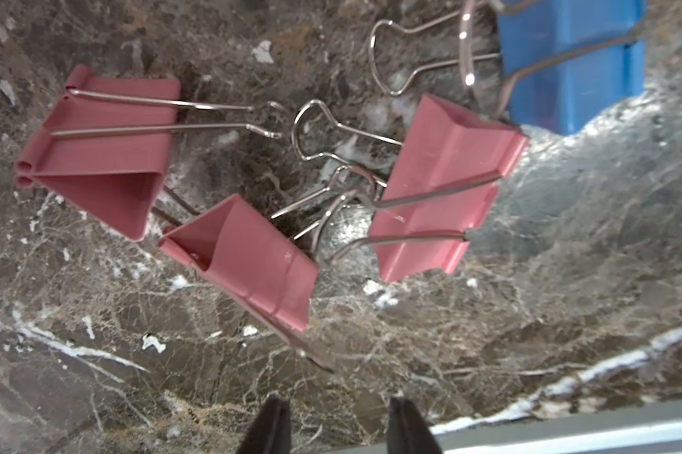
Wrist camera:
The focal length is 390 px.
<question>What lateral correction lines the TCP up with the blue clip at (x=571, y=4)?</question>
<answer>Right: 5cm.</answer>
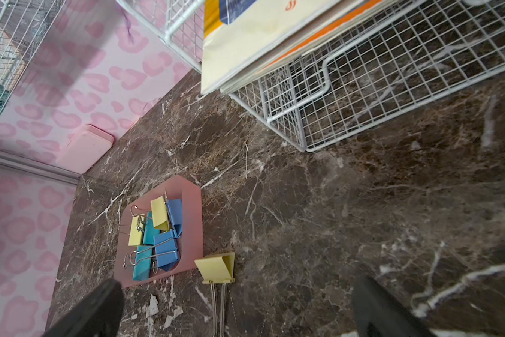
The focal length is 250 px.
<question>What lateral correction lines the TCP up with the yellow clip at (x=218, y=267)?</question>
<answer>Left: 2cm.</answer>
